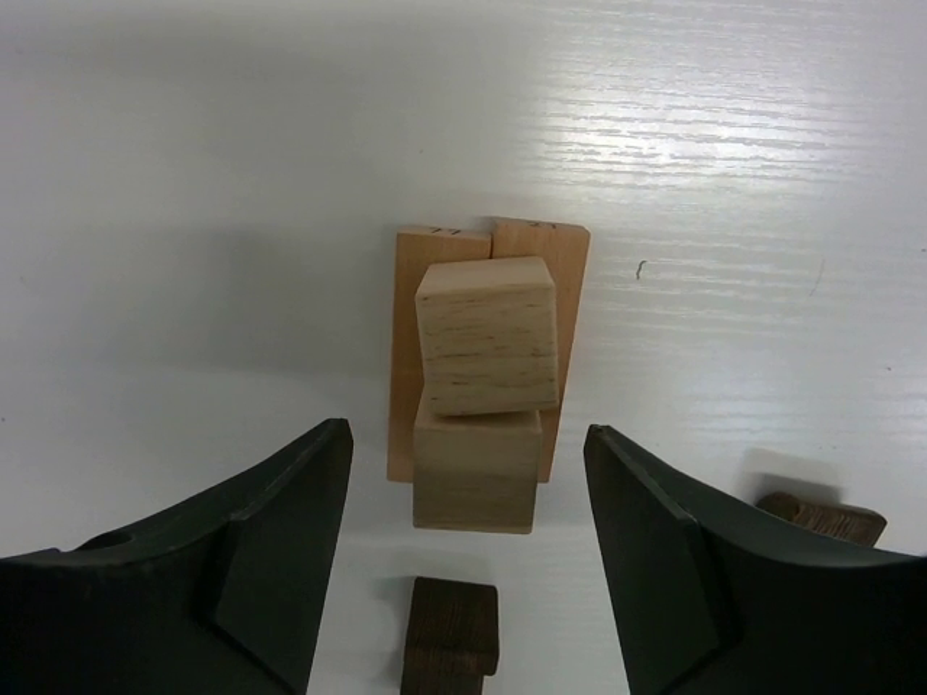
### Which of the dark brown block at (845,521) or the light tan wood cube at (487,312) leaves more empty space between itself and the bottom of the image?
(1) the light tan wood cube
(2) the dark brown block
1

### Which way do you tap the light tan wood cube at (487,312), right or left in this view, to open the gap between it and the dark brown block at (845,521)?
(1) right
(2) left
2

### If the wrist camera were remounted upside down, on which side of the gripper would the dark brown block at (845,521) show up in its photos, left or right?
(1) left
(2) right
1

